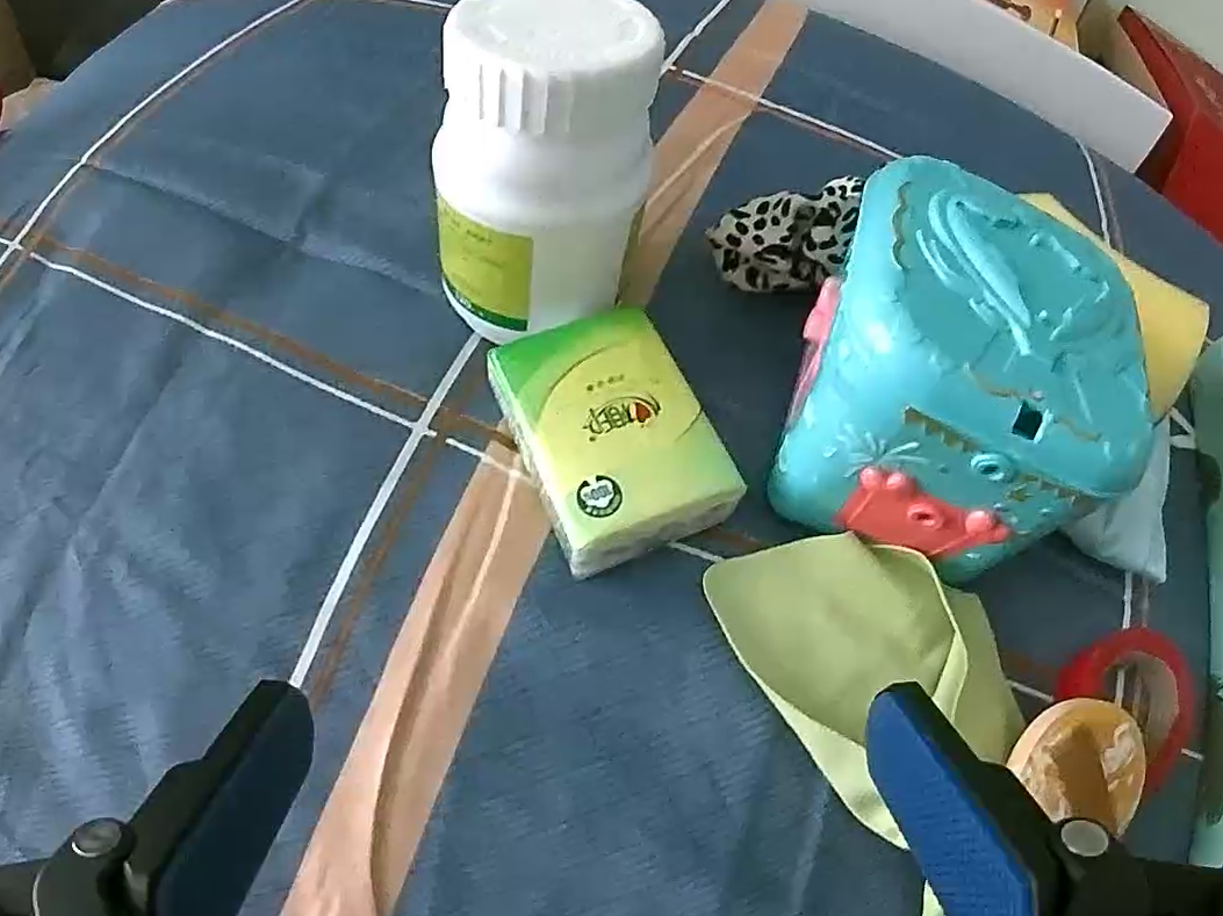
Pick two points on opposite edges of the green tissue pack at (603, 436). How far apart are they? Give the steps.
Actual size ≈ 4.8 cm
Endpoints: (527, 470), (696, 397)
Size in pixels = sqrt((696 - 527)^2 + (470 - 397)^2) = 184 px
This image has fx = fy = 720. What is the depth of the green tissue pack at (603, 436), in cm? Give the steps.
Distance from the camera = focal length * actual size / size in pixels = 720 * 4.8 / 184 = 18.8 cm
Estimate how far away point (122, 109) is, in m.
0.248
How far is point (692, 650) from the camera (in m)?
0.176
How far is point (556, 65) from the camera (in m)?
0.128
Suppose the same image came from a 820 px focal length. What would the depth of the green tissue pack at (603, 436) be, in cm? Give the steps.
Distance from the camera = focal length * actual size / size in pixels = 820 * 4.8 / 184 = 21.4 cm
